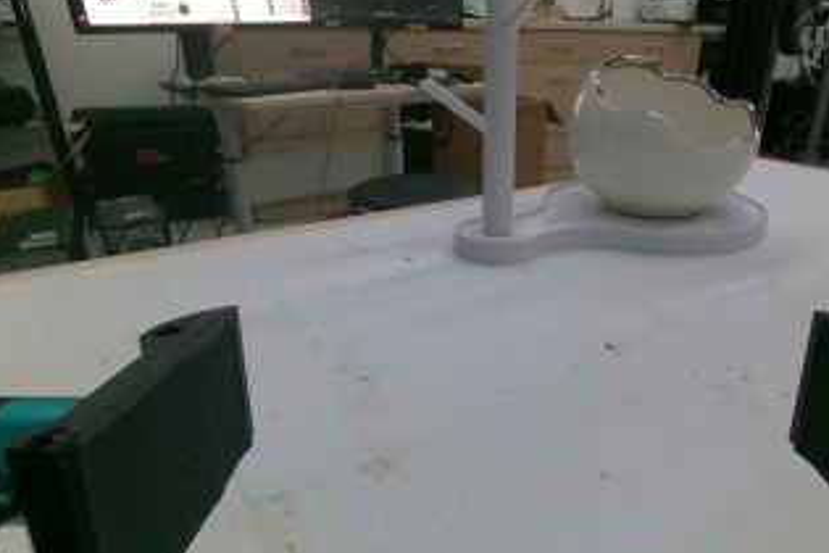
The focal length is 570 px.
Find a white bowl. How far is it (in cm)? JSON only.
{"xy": [661, 138], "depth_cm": 36.7}
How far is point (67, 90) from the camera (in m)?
2.442
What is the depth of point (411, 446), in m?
0.205
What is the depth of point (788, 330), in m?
0.285
